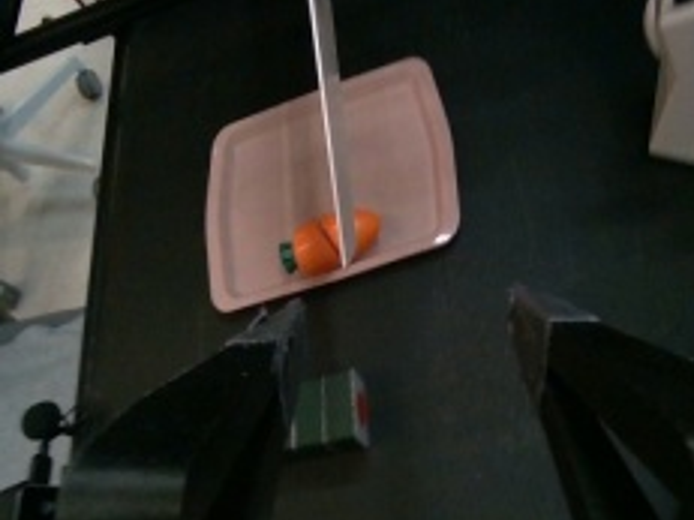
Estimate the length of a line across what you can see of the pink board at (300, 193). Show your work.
True size: about 22.6 cm
Opposite edges: (210, 224), (449, 144)
Apparent size = sqrt((449 - 210)^2 + (224 - 144)^2) = 252 px
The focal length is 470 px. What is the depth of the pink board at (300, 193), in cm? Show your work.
Distance = focal length * true size / apparent size = 470 * 22.6 / 252 = 42.2 cm
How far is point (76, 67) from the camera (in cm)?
176.7
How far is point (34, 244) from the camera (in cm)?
157.7
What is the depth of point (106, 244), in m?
0.477
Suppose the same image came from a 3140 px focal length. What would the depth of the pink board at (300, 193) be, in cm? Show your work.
Distance = focal length * true size / apparent size = 3140 * 22.6 / 252 = 281.6 cm
